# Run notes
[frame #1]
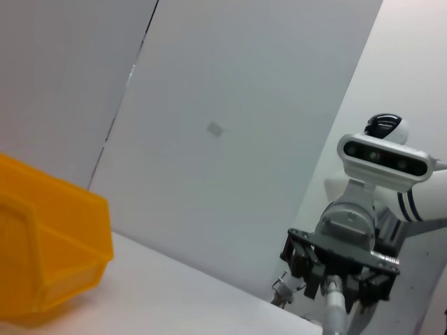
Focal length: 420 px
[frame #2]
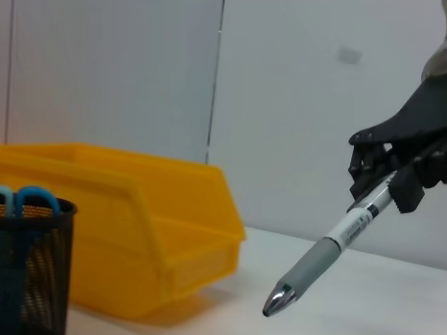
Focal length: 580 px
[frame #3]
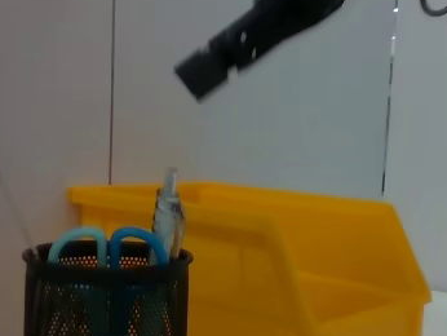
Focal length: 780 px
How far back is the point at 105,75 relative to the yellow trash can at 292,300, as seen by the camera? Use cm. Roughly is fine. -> 14 centimetres
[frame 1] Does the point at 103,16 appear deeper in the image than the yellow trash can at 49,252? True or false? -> True
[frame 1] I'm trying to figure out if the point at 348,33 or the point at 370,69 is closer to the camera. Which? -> The point at 348,33
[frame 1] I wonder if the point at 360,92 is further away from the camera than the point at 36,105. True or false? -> True
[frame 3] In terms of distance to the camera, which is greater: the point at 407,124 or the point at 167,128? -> The point at 407,124
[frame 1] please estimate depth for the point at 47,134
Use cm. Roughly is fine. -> 67 centimetres
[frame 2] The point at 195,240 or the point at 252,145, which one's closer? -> The point at 195,240
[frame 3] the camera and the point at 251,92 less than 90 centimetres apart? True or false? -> True
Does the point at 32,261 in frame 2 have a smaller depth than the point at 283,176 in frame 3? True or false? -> True
